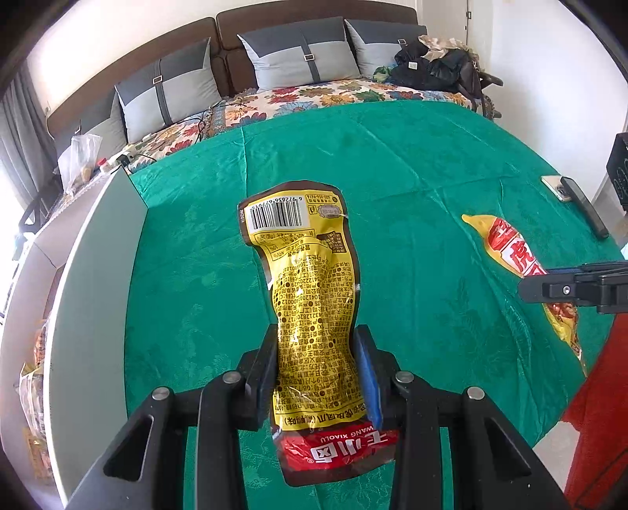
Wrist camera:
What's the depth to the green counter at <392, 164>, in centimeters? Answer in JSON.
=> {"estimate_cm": 33.1}
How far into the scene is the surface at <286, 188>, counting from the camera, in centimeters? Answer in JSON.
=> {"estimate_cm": 13.6}
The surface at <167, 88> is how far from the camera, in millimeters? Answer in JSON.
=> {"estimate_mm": 756}
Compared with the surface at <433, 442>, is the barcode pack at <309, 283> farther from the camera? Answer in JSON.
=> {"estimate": true}
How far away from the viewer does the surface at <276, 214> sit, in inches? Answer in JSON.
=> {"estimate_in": 5.0}
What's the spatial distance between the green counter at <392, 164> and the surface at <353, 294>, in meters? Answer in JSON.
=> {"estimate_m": 0.288}
